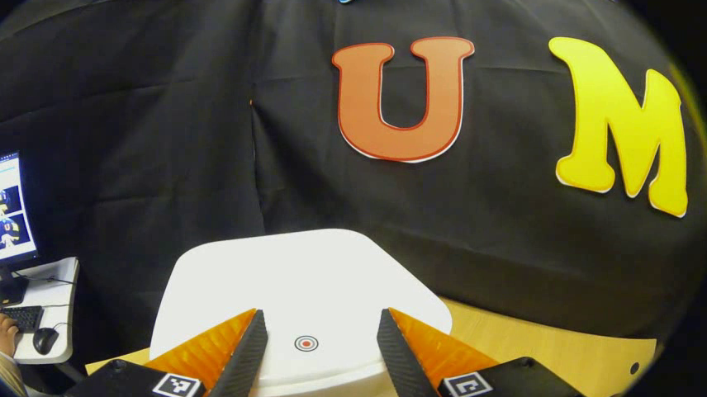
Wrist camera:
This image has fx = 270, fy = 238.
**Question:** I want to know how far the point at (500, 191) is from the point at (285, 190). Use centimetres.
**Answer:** 52.9cm

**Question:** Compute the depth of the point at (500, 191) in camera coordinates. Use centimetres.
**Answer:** 39.1cm

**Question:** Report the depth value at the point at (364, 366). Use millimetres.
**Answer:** 119mm

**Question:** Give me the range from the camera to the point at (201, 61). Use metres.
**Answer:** 0.534m

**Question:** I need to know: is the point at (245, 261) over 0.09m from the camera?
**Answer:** Yes

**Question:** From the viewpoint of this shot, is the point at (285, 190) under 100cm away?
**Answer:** Yes

